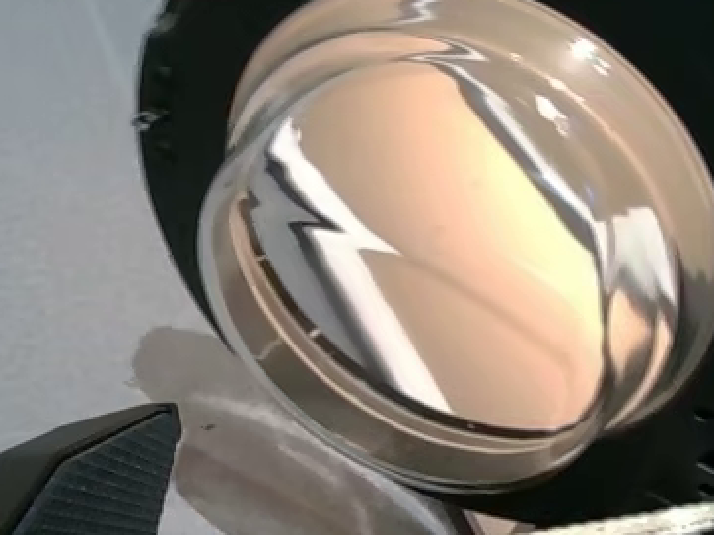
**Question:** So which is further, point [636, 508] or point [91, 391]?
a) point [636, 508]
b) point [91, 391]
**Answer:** b

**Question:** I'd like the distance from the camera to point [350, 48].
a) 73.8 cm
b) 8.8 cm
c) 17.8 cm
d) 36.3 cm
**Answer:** d

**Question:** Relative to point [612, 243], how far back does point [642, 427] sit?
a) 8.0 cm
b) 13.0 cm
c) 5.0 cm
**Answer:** a

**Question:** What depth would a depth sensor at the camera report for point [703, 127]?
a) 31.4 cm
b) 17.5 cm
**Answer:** a

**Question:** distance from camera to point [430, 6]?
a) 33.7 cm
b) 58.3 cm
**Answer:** a

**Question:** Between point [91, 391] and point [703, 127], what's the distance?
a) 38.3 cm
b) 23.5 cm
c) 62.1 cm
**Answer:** c

